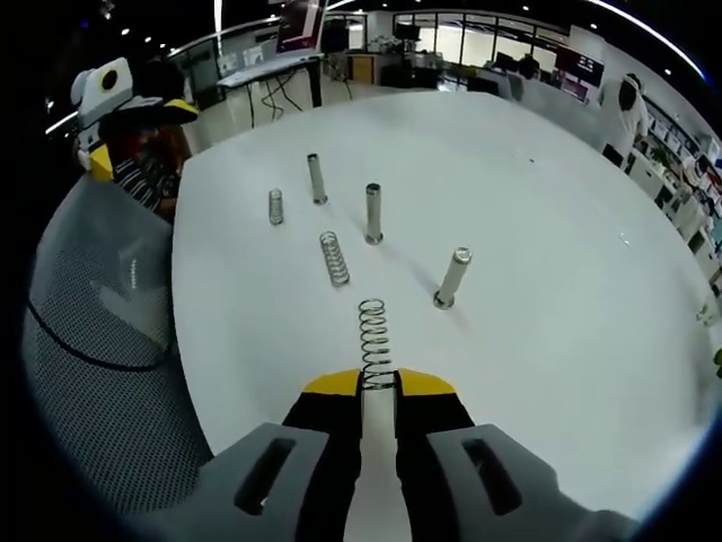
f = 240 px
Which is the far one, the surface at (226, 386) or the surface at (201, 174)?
surface at (201, 174)
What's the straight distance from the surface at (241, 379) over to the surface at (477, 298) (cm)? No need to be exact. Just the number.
20
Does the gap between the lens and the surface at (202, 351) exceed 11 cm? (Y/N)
Y
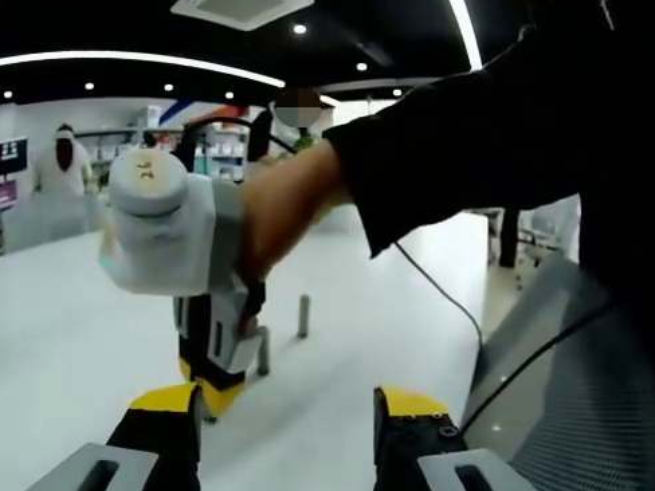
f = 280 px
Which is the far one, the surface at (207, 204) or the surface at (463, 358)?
surface at (463, 358)
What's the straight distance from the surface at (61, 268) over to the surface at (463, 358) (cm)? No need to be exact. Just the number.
87
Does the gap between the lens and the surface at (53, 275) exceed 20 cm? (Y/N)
Y
